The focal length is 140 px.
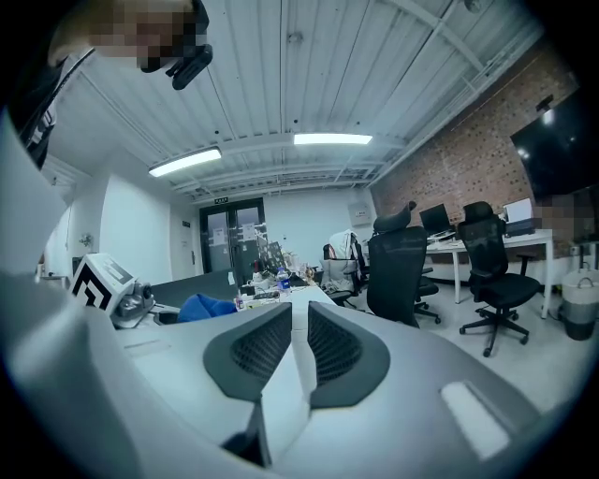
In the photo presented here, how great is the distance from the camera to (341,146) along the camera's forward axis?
7.995 ft

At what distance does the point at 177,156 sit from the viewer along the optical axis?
1829mm

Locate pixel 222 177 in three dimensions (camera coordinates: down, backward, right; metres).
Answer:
(-1.137, -2.559, -1.521)

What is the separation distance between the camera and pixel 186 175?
237.3 centimetres

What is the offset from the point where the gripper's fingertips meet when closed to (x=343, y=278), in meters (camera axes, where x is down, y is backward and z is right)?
(0.538, -1.682, 0.615)

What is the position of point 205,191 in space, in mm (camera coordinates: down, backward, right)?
(-1109, -3259, -2416)

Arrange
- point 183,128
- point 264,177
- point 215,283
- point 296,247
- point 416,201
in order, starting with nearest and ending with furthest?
point 215,283, point 183,128, point 416,201, point 264,177, point 296,247

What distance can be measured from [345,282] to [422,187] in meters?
2.328

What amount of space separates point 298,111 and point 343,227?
2833 millimetres

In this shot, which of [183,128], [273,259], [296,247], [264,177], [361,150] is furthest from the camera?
[296,247]

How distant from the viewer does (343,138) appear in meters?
1.784

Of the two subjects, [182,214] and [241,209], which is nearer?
[182,214]

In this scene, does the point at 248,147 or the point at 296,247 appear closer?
the point at 248,147

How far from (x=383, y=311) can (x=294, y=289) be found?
25.73 inches

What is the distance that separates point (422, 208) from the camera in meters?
2.192

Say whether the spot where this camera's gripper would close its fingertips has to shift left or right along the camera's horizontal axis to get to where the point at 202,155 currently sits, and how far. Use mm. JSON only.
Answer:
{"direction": "left", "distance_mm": 1258}

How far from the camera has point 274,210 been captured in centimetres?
370.7

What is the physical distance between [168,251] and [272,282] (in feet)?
8.019

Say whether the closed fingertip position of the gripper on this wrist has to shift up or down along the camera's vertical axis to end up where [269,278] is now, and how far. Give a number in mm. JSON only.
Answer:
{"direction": "down", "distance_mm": 390}

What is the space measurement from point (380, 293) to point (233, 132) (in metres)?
2.594

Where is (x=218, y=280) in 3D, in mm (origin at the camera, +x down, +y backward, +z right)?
(246, -678, -421)

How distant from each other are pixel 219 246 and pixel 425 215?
4702 millimetres

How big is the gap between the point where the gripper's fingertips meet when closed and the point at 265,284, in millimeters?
1238

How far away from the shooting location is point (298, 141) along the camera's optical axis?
1750 mm

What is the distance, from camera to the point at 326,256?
3216mm

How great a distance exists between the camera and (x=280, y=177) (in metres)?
3.172
